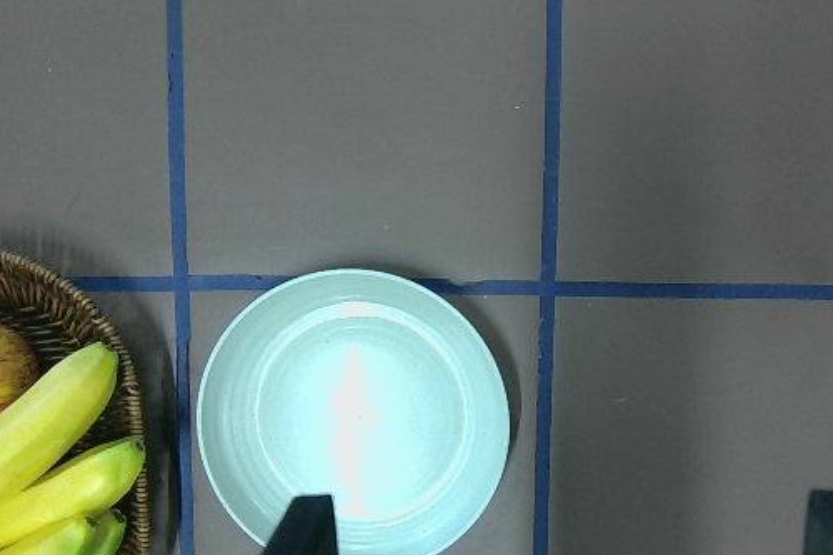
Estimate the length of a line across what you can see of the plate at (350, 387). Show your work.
Physical size ≈ 19.8 cm
Edge pixels: (206, 365), (500, 473)
Size in pixels = √((500 - 206)² + (473 - 365)²) = 313 px
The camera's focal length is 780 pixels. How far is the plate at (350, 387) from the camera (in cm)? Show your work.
Depth = focal length · physical size / size in pixels = 780 · 19.8 / 313 = 49.3 cm
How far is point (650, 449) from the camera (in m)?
0.520
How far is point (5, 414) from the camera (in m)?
0.446
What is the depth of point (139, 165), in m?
0.502
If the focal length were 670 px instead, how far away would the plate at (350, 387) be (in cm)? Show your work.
Depth = focal length · physical size / size in pixels = 670 · 19.8 / 313 = 42.4 cm
